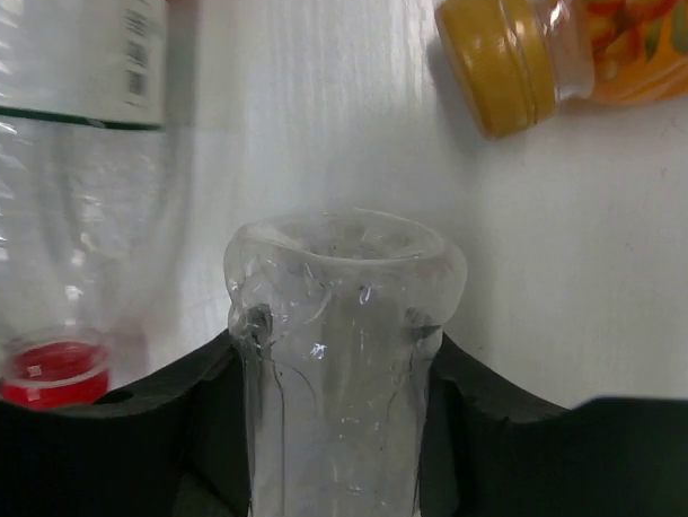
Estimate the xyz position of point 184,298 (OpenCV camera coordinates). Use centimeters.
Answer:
(-6.5, 1.6, 18.0)

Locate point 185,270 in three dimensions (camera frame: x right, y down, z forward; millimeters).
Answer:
(-63, 5, 177)

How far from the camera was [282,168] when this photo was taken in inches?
6.34

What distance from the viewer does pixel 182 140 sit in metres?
0.16

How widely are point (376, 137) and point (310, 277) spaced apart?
0.06 m

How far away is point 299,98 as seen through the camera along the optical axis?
0.504 feet

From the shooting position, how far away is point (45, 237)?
0.598ft

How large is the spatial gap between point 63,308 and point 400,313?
0.495ft

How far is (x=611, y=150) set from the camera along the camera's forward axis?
0.14 metres

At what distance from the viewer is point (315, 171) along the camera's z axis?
16.0 centimetres

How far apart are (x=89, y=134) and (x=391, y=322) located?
0.439 ft

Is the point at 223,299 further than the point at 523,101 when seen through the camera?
Yes

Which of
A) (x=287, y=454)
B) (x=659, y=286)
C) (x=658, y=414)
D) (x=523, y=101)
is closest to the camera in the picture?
(x=658, y=414)

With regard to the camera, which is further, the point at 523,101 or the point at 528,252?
the point at 528,252

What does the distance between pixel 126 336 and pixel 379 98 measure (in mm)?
142

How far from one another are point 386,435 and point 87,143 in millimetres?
150

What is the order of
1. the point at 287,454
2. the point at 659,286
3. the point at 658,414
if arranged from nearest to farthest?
the point at 658,414 < the point at 287,454 < the point at 659,286

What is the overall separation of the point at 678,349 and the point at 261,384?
0.495ft

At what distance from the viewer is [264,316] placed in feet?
0.42

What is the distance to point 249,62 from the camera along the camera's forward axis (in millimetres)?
153

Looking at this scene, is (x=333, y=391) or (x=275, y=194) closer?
(x=333, y=391)

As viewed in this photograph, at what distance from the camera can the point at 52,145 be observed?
17.1 centimetres

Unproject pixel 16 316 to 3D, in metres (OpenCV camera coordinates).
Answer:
(-0.143, 0.025, 0.194)
